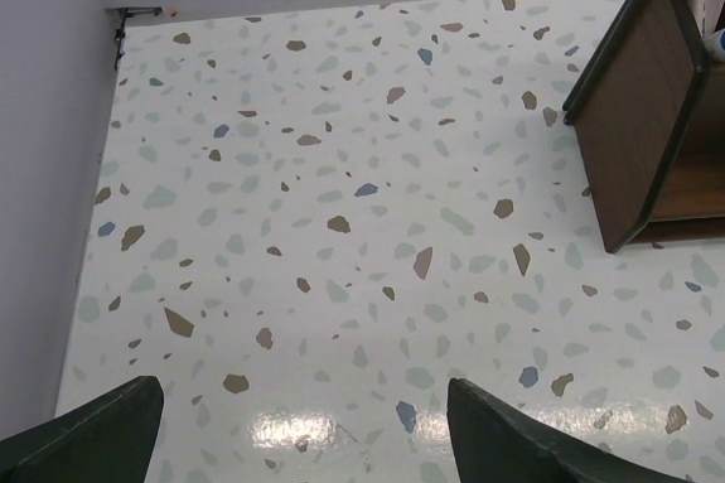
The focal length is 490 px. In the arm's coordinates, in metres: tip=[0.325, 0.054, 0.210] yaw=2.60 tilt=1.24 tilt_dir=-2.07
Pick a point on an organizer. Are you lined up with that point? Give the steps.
Organizer: pixel (644, 106)
Going straight down, the gripper lands at: (346, 455)
Error right in the picture ≈ 0.198 m
Error up in the picture ≈ 0.200 m
Picture right, in the arm's axes = (cos(yaw), sin(yaw)) = (cos(2.60), sin(2.60)) = (-0.857, 0.516)
Picture up, in the arm's axes = (-sin(yaw), cos(yaw)) = (-0.516, -0.857)
Move = error right * picture right + error up * picture up = 0.198 * (-0.857, 0.516) + 0.200 * (-0.516, -0.857) = (-0.273, -0.069) m
Target = tip + move = (0.325, 0.054) + (-0.273, -0.069) = (0.052, -0.015) m
Distance to move = sqrt((-0.273)^2 + (-0.069)^2) = 0.282 m
Lined up (within 0.02 m)? 0.282 >= 0.02, so no
